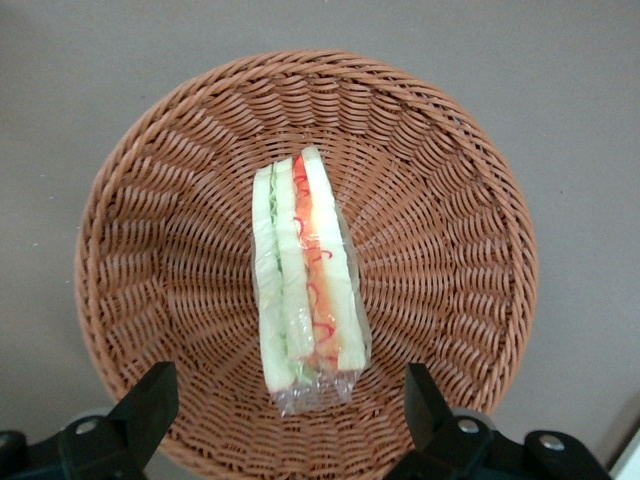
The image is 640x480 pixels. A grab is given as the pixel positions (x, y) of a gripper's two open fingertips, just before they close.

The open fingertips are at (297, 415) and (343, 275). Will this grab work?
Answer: No

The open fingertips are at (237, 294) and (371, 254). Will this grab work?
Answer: Yes

